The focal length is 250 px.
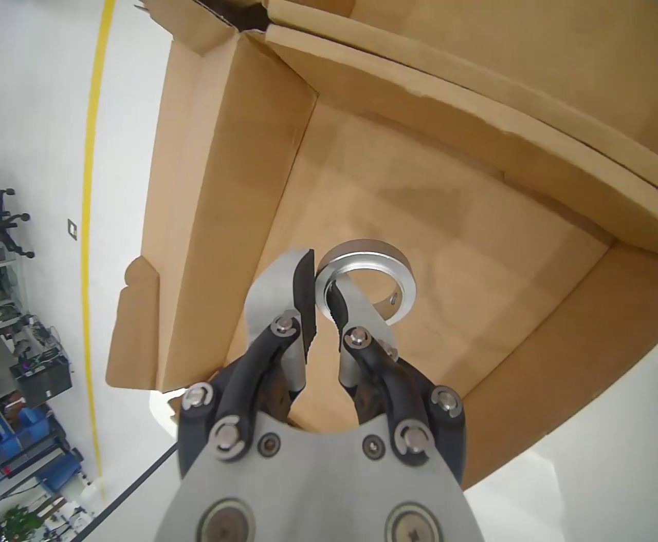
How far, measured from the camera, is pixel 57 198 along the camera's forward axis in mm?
1673

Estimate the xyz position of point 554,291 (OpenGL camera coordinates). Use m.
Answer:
(0.143, -0.011, -0.143)

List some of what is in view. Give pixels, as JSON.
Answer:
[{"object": "metal ring", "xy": [362, 255]}]

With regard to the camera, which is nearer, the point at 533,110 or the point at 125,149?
the point at 533,110

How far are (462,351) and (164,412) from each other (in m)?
0.455

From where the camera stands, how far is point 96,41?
1.138 meters

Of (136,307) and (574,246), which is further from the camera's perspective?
(136,307)

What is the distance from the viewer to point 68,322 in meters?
2.193

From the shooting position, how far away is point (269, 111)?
151mm

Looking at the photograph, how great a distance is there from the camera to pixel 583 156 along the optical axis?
0.077 metres

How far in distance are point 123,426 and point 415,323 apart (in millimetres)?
3292

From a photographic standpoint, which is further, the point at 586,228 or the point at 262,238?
the point at 262,238

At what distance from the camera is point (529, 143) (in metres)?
0.084

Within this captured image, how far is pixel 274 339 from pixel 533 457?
0.236 metres

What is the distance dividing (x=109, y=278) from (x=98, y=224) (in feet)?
1.278

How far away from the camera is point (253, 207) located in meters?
0.188

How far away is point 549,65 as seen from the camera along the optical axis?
0.382 ft

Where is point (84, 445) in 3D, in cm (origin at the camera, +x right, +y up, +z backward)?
(-321.0, -232.4, -302.2)
